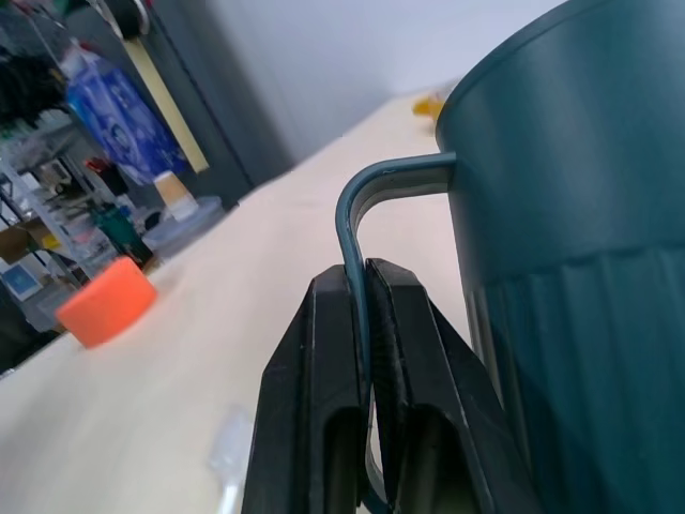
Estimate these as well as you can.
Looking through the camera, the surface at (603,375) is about 2.7 inches away.
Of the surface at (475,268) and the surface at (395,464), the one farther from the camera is the surface at (475,268).
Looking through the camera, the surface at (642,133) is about 2.9 inches away.
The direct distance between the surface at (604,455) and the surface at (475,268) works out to 1.6 inches.
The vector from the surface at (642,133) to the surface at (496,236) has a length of 1.2 inches.
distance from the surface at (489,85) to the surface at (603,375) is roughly 2.3 inches
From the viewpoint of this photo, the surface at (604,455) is 2.7 inches away.
